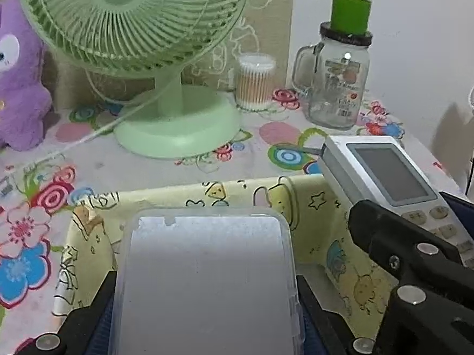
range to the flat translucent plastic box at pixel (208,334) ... 9 cm.
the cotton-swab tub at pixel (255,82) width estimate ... 6 cm.
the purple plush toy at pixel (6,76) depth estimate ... 36 cm.
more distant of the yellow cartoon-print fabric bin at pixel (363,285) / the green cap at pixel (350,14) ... The green cap.
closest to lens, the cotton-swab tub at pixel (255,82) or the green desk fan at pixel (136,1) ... The green desk fan.
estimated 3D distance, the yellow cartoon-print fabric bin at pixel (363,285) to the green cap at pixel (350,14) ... 32 cm.
